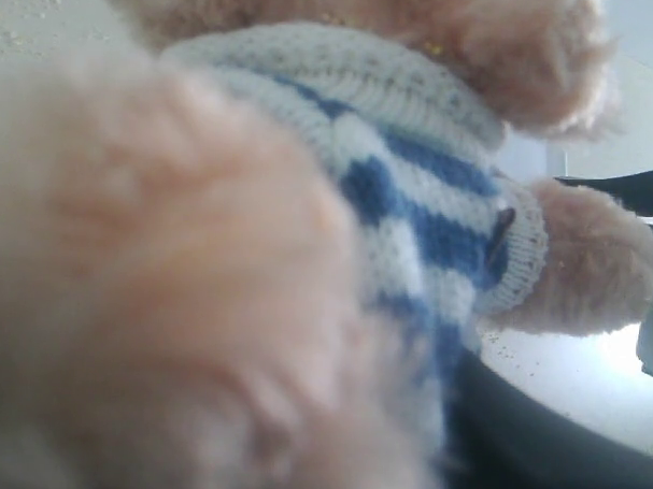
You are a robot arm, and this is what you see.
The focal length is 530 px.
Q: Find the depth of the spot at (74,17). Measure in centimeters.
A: 32.0 cm, roughly.
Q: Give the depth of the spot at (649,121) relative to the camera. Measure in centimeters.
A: Depth: 90.2 cm.
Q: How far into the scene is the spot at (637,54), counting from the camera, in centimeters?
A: Its depth is about 101.6 cm.
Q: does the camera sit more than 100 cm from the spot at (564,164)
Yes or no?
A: No.
